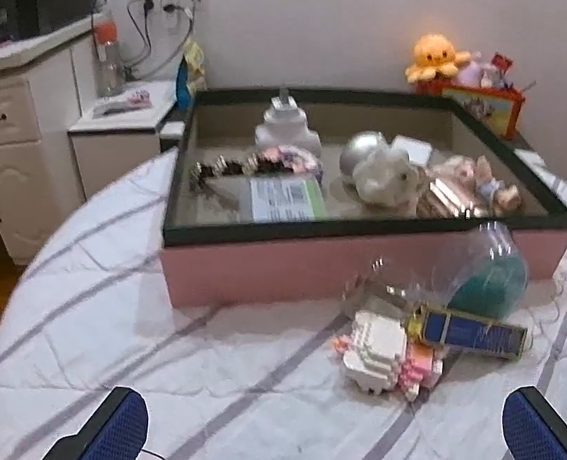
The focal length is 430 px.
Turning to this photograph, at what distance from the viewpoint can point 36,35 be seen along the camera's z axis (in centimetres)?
104.3

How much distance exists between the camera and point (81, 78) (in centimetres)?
121.8

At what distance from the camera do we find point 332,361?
229mm

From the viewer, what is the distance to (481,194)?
324mm

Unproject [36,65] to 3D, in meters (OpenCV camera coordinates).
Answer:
(-0.672, -0.454, 0.970)

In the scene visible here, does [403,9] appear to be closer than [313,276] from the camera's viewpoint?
No

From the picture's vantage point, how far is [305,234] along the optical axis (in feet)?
0.791

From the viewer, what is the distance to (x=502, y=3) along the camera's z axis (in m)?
1.205

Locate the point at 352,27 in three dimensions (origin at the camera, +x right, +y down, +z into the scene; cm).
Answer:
(21.6, -68.7, 132.8)

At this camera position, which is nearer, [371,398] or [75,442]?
[75,442]

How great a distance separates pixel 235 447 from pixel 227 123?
326 millimetres

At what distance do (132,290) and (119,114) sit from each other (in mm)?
1118

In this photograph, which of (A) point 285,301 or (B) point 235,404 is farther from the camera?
(A) point 285,301

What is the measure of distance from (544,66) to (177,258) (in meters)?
1.608

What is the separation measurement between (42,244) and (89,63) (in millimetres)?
609

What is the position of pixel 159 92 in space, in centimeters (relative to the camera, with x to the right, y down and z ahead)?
(-41.6, -46.2, 135.1)

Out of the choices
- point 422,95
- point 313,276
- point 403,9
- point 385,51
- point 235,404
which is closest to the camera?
point 235,404

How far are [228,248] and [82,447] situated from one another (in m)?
0.168

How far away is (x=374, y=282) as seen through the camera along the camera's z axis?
23.5 cm

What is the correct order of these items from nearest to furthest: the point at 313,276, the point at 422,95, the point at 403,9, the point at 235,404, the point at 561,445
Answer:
the point at 561,445, the point at 235,404, the point at 313,276, the point at 422,95, the point at 403,9

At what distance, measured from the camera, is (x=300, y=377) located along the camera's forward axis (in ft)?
0.721

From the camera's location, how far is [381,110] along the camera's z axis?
17.33 inches

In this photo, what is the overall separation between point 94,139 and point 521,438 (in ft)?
4.333
